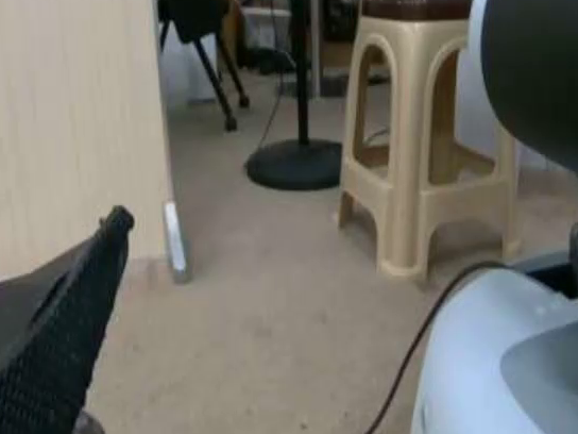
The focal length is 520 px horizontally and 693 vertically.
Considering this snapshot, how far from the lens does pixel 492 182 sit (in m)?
1.168

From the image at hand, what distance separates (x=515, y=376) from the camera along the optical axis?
0.448 m

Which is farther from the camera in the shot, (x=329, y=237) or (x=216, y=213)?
(x=216, y=213)

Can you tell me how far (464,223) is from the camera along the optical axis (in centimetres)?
138.5

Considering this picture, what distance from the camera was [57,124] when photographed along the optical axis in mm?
1151

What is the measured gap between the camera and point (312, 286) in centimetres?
113.5

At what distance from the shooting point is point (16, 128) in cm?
113.0

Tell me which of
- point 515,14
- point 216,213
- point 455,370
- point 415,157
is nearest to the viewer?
point 515,14

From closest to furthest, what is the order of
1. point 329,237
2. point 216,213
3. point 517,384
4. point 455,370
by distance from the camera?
point 517,384
point 455,370
point 329,237
point 216,213

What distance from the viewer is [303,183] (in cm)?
162.8

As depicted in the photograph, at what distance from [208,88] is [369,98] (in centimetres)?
149.2

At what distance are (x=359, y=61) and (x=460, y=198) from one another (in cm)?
34.3

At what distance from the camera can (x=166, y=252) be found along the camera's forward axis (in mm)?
1258

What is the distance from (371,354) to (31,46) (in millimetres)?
835

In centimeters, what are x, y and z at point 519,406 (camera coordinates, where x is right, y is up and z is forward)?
(19.3, -11.9, 42.2)

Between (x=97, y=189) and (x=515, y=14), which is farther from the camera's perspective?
(x=97, y=189)

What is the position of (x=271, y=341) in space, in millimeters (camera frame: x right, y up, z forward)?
(-31, -174, 963)

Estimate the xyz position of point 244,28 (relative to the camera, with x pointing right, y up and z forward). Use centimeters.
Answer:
(-28.9, 94.2, 353.6)

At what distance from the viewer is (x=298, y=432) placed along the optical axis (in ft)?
2.518

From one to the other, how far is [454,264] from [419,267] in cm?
11.5

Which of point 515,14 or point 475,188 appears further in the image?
point 475,188

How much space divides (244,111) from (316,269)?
1.490 m

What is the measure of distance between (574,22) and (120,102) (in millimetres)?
1028
